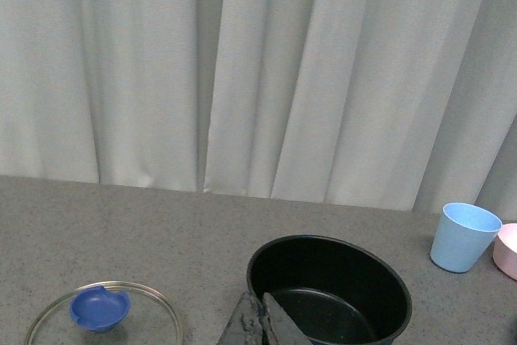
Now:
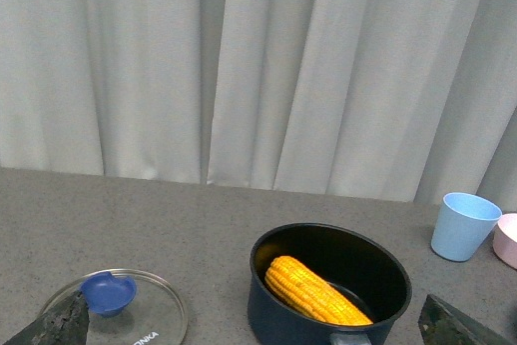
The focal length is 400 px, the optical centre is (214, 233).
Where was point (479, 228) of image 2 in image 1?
[479, 239]
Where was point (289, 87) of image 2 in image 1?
[287, 94]
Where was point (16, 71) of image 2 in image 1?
[9, 77]
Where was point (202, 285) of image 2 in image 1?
[197, 298]
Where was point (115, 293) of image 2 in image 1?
[108, 308]
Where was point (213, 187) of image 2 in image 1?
[209, 195]
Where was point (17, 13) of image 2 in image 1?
[10, 19]
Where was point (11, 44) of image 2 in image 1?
[4, 50]
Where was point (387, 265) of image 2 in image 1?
[387, 279]
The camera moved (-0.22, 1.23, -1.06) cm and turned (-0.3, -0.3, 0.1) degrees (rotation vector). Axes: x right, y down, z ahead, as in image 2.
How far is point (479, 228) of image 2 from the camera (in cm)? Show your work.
In image 1: (479, 239)
Lens distortion: small
With the camera's turn undone = (479, 239) rotated by (0.3, 0.3, -0.1) degrees = (482, 236)
Parallax in y = 236 - 228 = 8 px, too small to triangulate
Estimated depth ~ 55.6 cm
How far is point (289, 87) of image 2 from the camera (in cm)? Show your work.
In image 1: (287, 94)
Lens distortion: small
With the camera's turn undone = (287, 94) rotated by (0.3, 0.3, -0.1) degrees = (289, 91)
Parallax in y = 91 - 87 = 4 px, too small to triangulate
Estimated depth ~ 65.1 cm
